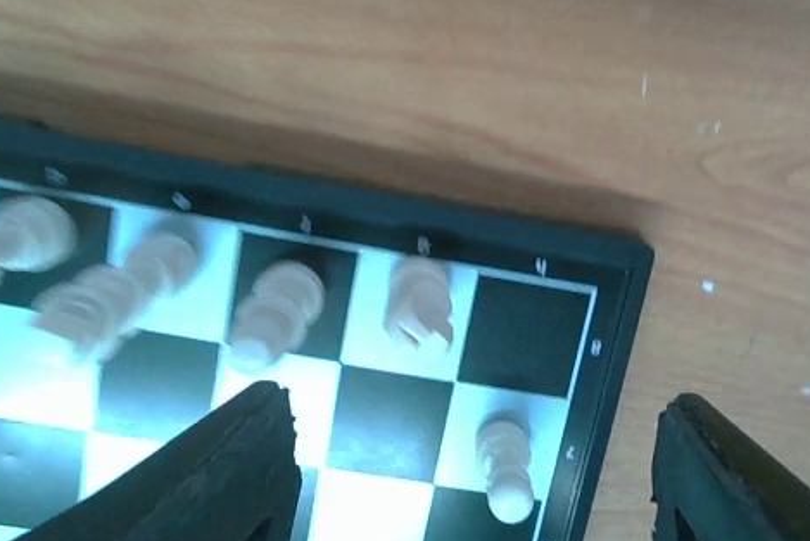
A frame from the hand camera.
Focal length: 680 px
Operator: Give the lateral move that would center the gripper on the board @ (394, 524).
a: 25 mm to the right b: 25 mm to the left
Robot: b: 25 mm to the left
Operator: Project the fingertip-to-board vector onto the approach axis: how long is it?
a: 106 mm b: 191 mm c: 59 mm
Robot: c: 59 mm
